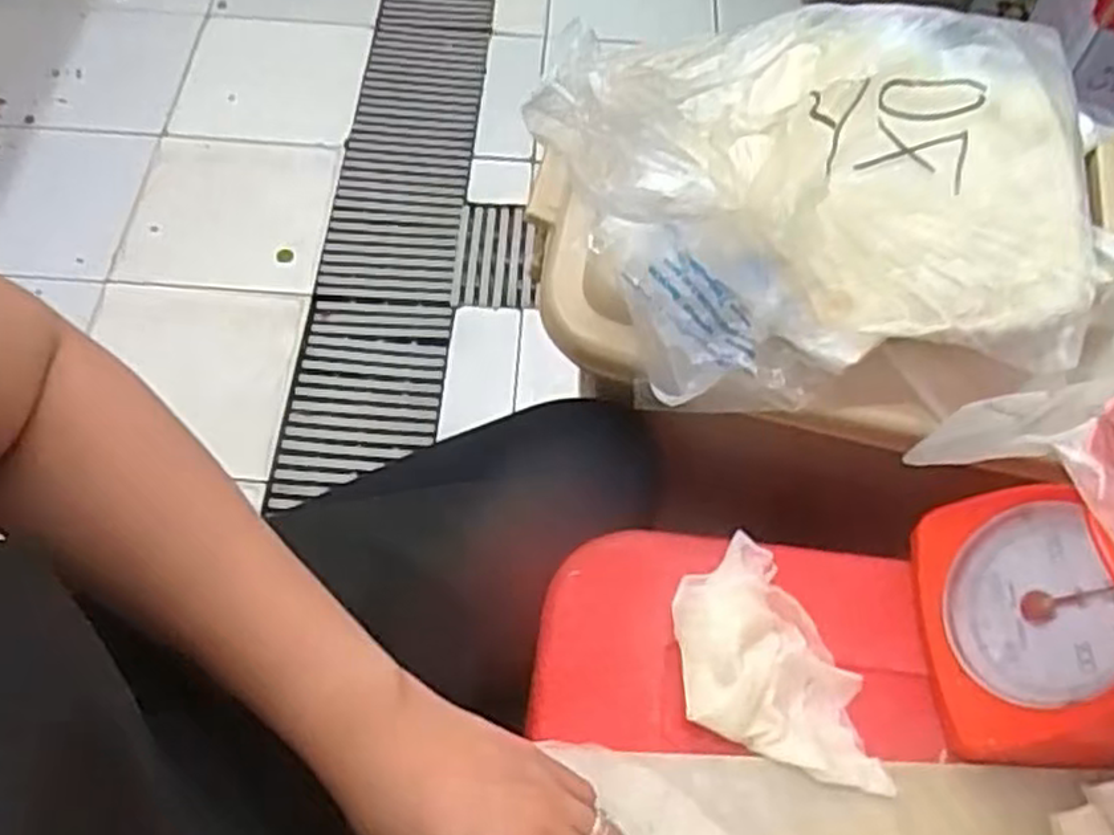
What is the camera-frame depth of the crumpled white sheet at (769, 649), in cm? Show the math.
Edge pixels: (724, 554), (894, 797)
Physical span across the view ~ 16.3 cm
Apparent span = sqrt((894 - 724)**2 + (797 - 554)**2) = 297 px
Focal length ~ 920 px
Distance = focal length * physical span / apparent span = 920 * 16.3 / 297 = 50.5 cm
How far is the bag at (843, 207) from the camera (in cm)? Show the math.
Edge pixels: (528, 130), (1080, 130)
Physical span across the view ~ 34.7 cm
Apparent span = 1080 - 528 = 552 px
Distance = focal length * physical span / apparent span = 920 * 34.7 / 552 = 57.8 cm
